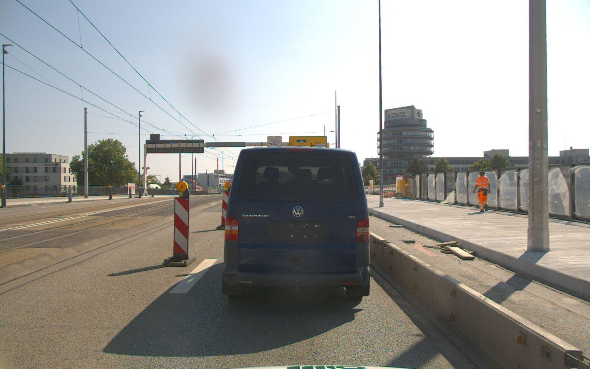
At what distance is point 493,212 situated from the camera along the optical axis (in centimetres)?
2064

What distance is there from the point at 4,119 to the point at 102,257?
1465 inches

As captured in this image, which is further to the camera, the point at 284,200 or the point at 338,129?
the point at 338,129

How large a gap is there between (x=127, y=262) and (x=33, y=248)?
222 centimetres

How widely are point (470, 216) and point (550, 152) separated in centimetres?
878

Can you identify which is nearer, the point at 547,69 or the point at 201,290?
the point at 201,290

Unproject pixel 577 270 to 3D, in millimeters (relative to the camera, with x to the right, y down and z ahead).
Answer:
(4508, 1368, 8056)

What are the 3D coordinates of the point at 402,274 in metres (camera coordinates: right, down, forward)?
(1.56, 1.34, 7.51)

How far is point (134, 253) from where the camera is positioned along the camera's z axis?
10543 mm

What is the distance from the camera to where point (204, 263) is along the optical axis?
933 centimetres

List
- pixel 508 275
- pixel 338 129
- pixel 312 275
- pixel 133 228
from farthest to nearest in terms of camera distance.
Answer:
pixel 338 129
pixel 133 228
pixel 508 275
pixel 312 275

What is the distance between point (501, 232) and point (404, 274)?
741cm

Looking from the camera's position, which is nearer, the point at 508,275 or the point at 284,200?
the point at 284,200

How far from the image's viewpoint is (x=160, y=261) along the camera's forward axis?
939 cm

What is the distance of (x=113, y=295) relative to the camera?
6.55 meters

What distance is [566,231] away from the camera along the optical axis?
13.3m

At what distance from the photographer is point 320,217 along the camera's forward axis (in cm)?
573

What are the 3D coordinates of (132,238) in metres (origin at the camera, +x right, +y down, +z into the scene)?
(-4.41, 1.43, 13.10)

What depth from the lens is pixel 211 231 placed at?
15578 millimetres

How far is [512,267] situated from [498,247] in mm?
1251

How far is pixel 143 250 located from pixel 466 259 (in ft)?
23.2

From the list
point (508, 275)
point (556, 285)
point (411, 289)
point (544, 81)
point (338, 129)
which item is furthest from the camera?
point (338, 129)

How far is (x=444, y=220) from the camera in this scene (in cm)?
1756
